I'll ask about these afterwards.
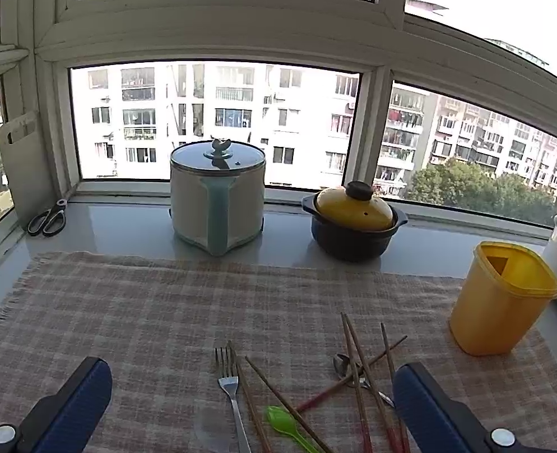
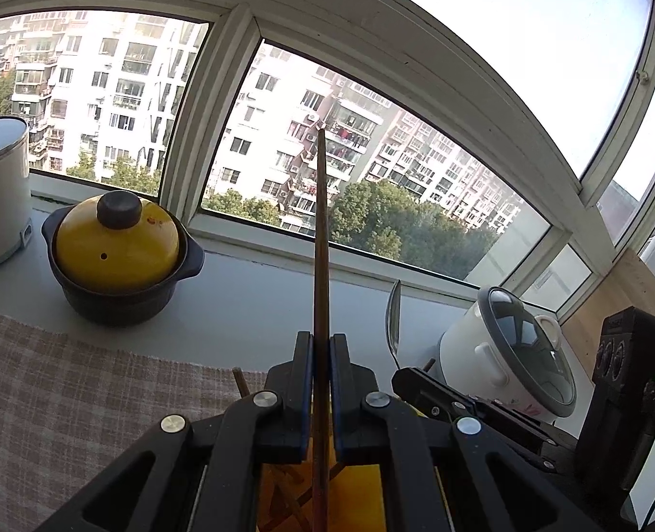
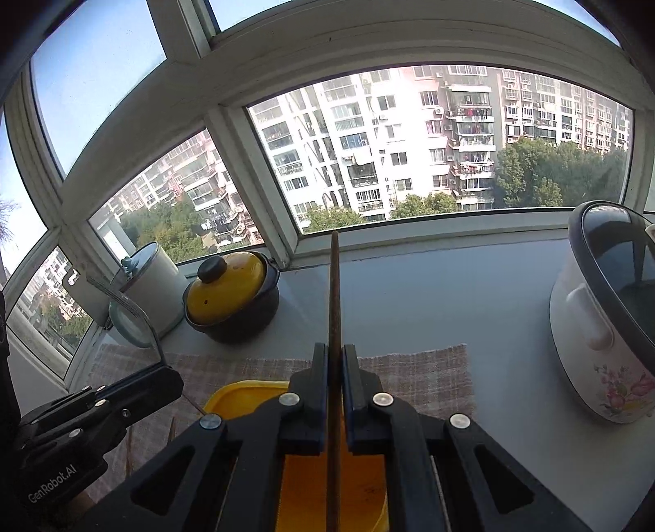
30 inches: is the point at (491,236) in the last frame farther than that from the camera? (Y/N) N.
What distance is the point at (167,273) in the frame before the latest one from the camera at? 10.4 inches.
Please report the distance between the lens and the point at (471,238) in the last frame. 15.9 inches.
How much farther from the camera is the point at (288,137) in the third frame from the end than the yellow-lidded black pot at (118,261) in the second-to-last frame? 20.1 inches.
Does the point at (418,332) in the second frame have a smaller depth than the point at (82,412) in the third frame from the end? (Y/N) N.
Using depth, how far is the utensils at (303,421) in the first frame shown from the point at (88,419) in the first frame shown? 11.7 inches.
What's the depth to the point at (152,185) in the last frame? 17.2 inches.
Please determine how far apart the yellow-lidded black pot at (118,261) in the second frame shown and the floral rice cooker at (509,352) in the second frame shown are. 17.8 inches.
